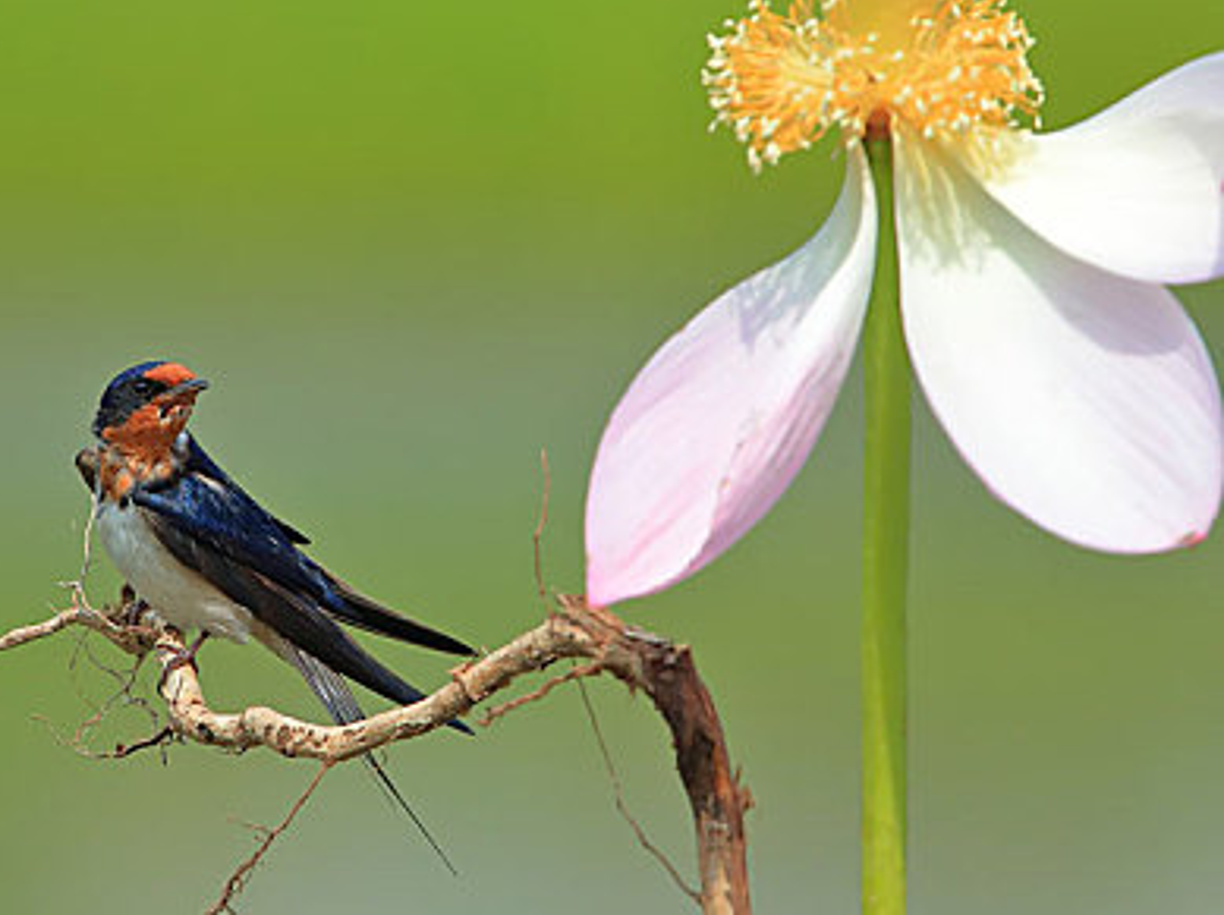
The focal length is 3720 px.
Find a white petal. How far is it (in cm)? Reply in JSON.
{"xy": [728, 410], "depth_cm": 88.9}
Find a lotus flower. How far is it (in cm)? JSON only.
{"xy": [970, 281], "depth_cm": 90.2}
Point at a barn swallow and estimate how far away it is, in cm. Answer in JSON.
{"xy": [228, 551], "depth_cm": 120.2}
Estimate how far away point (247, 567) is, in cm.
118.4
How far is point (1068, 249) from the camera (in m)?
0.895
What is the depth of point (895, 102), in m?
0.937
